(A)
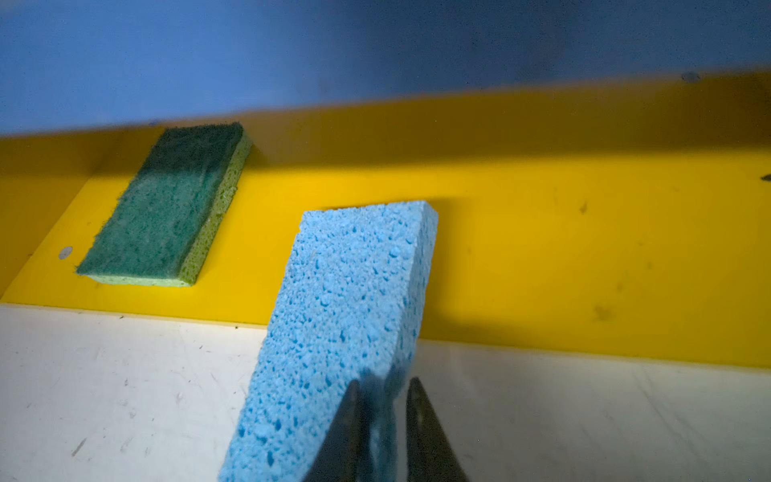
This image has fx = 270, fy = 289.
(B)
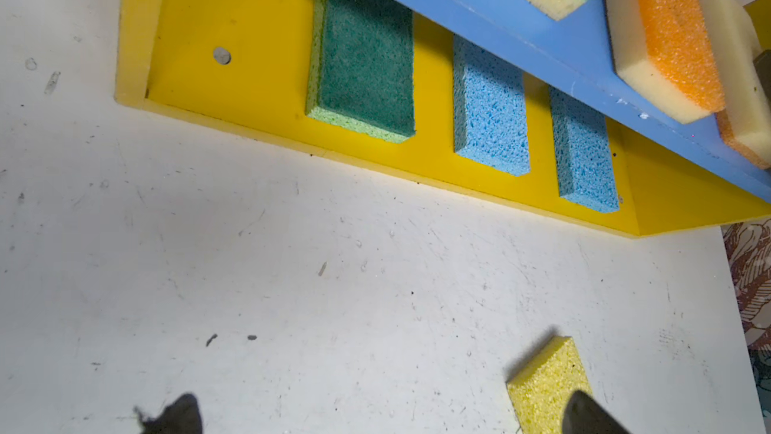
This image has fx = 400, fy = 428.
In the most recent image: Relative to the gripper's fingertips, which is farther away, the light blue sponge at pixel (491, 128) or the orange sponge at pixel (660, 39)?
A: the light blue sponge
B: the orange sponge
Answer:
A
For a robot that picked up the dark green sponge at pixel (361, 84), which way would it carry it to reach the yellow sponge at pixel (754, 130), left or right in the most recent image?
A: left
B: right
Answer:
B
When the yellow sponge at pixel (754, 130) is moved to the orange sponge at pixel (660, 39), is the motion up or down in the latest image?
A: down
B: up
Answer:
B
